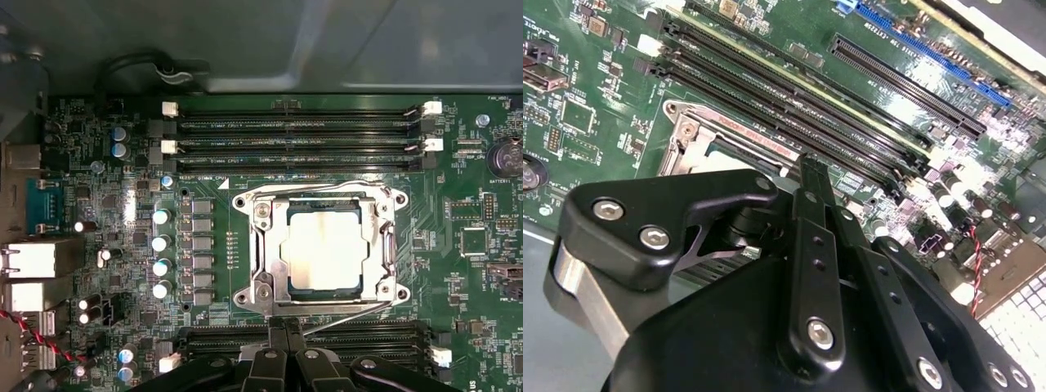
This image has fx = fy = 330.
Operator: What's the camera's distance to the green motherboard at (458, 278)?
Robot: I'd say 19.1 cm.
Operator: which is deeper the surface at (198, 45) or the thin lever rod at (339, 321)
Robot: The farther one is the thin lever rod at (339, 321).
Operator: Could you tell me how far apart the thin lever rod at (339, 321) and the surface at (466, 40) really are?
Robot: Roughly 15.2 cm in a straight line.
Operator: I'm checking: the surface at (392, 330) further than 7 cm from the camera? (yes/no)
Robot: Yes.
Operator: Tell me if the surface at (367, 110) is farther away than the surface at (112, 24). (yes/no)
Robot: Yes.
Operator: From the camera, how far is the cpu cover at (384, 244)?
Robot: Approximately 18.4 cm.
